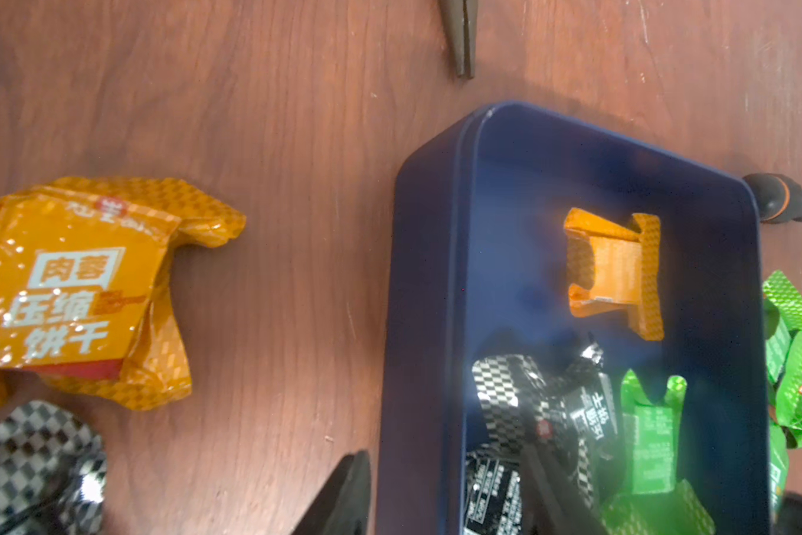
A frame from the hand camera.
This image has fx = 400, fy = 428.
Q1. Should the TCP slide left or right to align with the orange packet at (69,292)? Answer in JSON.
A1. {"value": "left"}

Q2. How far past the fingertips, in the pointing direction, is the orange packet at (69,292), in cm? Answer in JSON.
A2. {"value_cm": 2.1}

